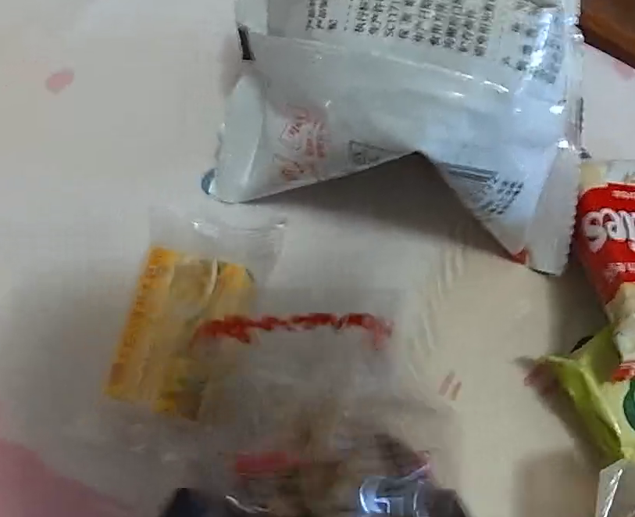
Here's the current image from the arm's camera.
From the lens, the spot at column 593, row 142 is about fourteen centimetres away.
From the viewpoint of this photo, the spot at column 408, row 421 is ten centimetres away.
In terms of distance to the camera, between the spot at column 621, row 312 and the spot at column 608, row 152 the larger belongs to the spot at column 608, row 152.
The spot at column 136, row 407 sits ten centimetres from the camera.
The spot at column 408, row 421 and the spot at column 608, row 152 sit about eleven centimetres from each other.
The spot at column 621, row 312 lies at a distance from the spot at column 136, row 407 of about eleven centimetres.
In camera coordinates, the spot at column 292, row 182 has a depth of eleven centimetres.
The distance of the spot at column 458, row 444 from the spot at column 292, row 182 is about seven centimetres.
